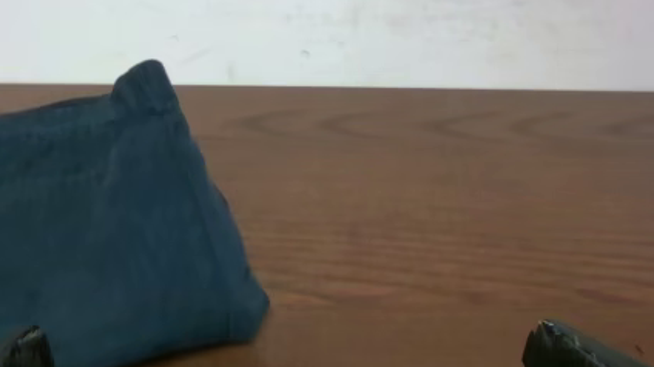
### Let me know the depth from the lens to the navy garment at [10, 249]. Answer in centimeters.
24.9 centimeters

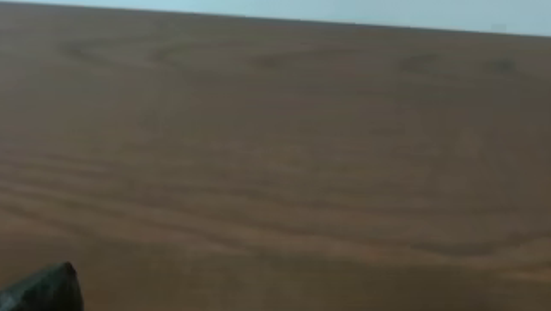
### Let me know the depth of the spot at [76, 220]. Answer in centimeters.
36.9 centimeters

